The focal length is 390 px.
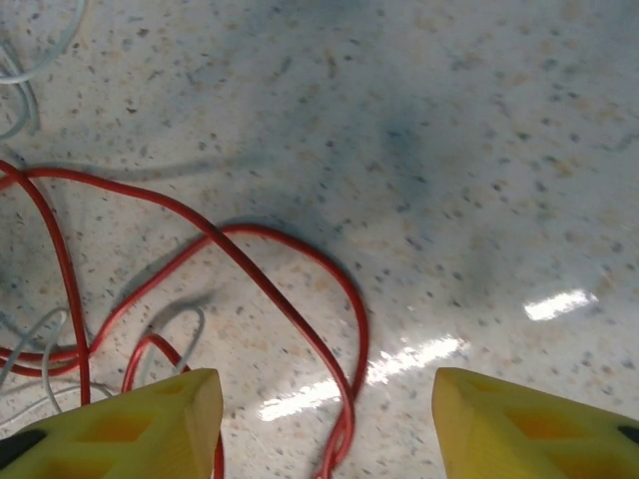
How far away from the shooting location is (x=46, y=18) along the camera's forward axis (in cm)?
11.8

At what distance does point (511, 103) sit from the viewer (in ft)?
0.312

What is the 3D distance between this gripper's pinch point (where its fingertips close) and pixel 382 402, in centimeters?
4.1

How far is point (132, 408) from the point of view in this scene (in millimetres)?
72

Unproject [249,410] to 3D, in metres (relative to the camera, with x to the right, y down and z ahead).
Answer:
(-0.026, 0.060, 0.139)

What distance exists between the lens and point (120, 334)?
0.470ft

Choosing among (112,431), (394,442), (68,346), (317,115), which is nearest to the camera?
(112,431)

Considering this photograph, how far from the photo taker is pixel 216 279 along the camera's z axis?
12.8cm

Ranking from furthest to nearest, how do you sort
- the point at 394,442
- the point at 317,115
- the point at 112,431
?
the point at 394,442
the point at 317,115
the point at 112,431

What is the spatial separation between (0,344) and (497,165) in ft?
0.650

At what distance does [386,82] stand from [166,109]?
0.065m

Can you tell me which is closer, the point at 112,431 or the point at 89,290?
the point at 112,431

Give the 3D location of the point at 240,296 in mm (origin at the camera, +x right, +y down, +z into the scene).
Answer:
(-26, 17, 127)

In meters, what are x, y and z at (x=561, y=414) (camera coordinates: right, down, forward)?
(0.043, 0.030, 0.068)

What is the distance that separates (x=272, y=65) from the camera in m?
0.106

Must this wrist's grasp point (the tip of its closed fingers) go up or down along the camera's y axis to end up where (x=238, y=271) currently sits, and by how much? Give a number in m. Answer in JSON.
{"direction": "up", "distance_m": 0.026}

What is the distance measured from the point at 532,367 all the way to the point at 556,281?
0.087 ft

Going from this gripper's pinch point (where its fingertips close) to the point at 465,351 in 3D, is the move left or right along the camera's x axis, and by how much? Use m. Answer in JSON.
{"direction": "right", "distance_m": 0.041}

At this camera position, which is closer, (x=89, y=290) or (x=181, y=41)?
(x=181, y=41)

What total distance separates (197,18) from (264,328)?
9.4 centimetres

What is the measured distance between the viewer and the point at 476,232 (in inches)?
4.13

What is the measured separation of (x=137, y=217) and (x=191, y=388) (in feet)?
0.234

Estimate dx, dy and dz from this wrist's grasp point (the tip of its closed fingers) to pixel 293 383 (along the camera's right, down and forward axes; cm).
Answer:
(-1.1, 1.3, 3.8)

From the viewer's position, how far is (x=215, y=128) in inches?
4.51

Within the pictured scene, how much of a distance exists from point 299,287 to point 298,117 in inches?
1.99

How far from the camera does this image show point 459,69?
96 millimetres

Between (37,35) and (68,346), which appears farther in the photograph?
(68,346)
